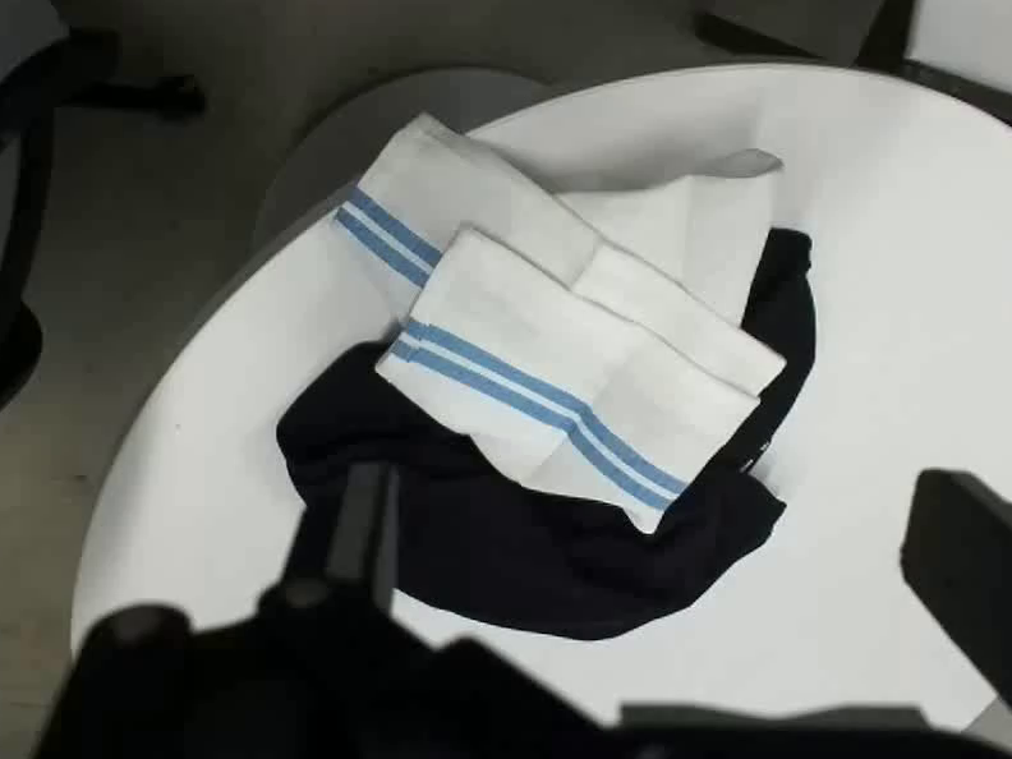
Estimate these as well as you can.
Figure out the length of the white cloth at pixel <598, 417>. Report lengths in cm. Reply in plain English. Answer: It's about 19.9 centimetres long.
